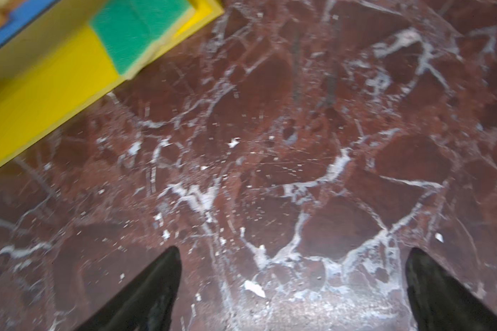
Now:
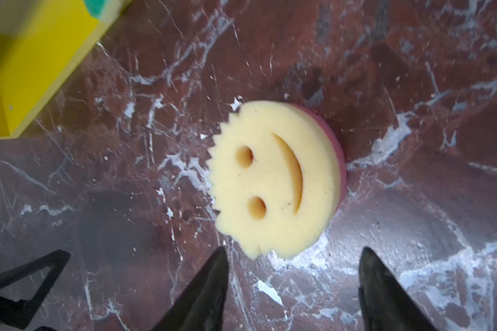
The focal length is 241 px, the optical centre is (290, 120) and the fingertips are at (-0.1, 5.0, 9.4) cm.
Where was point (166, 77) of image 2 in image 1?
[175, 123]
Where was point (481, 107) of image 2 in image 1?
[384, 144]
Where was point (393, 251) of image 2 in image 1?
[343, 238]
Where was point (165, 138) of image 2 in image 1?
[167, 170]
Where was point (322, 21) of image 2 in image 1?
[296, 92]
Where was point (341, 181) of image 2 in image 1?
[308, 194]
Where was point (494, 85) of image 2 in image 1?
[389, 132]
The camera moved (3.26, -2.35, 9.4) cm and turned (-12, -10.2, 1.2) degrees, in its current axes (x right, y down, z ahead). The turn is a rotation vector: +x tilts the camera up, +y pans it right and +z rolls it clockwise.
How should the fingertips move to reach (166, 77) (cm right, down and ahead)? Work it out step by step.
Same point in image 1: (175, 123)
Lens distortion: small
Corrected for the turn = (175, 123) rotated by (12, 10.2, -1.2) degrees = (222, 75)
Disparity in x = 222 - 166 = 56 px
Pixels from centre = 222 - 290 = -68 px
Depth = (focal length · move right - pixels from centre · move ahead) / disparity = (241 · 3.26 - (-68) · 9.4) / 56 = (785.66 - (-639.2)) / 56 = 1424.86 / 56 = 25.4 cm
Right of the camera ≈ -13.0 cm
Down from the camera ≈ -4.3 cm
Offset = (right, down, depth) - fingertips = (-13.0, -4.3, 25.4) - (-0.1, 5.0, 9.4) = (-12.9, -9.3, 16.0) cm
Would closing now pinch that exact spot? no
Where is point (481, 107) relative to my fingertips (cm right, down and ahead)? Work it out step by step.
Same point in image 1: (384, 144)
Lens distortion: small
Corrected for the turn = (384, 144) rotated by (12, 10.2, -1.2) degrees = (438, 90)
Disparity in x = 438 - 481 = -43 px
Pixels from centre = 438 - 290 = 148 px
Depth = (focal length · move right - pixels from centre · move ahead) / disparity = (241 · 3.26 - 148 · 9.4) / (-43) = (785.66 - 1391.2) / (-43) = -605.54 / (-43) = 14.1 cm
Right of the camera = (x - centre x) · depth / focal length = (481 - 290) · 14.1 / 241 = 11.2 cm
Down from the camera = (y - centre y) · depth / focal length = (107 - 120) · 14.1 / 241 = -0.8 cm
Offset = (right, down, depth) - fingertips = (11.2, -0.8, 14.1) - (-0.1, 5.0, 9.4) = (11.3, -5.8, 4.7) cm
Would closing now pinch that exact spot? no
